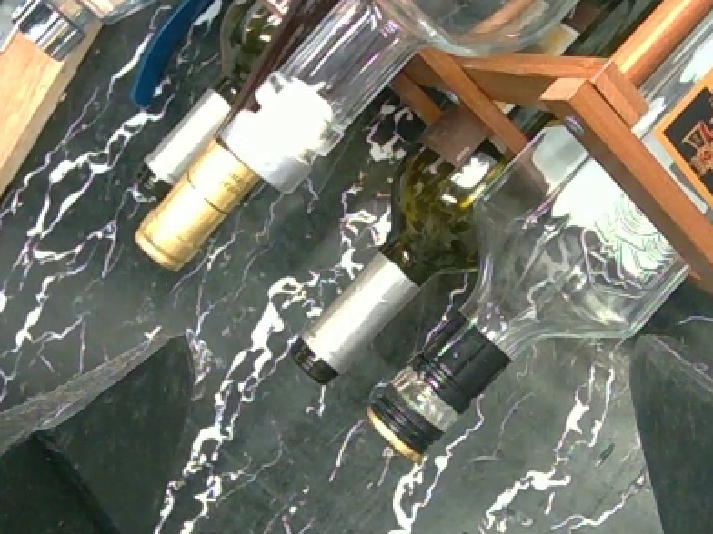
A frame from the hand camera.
* **depth to the spot at <26, 97>:** 62.3 centimetres.
* **the spot at <35, 324> distance from viewpoint:** 57.6 centimetres.
* **the spot at <241, 42>/the spot at <592, 82> closer to camera:** The spot at <592, 82>.
* **sensor-to-spot at <202, 500> distance:** 49.2 centimetres.
* **point-to-point distance the spot at <592, 82>–the spot at <241, 42>:** 27.9 centimetres.
* **depth of the spot at <628, 175>:** 23.1 centimetres.
* **the spot at <39, 336> depth (from camera):** 57.1 centimetres.
* **est. distance the spot at <628, 175> to the spot at <26, 97>:** 52.5 centimetres.
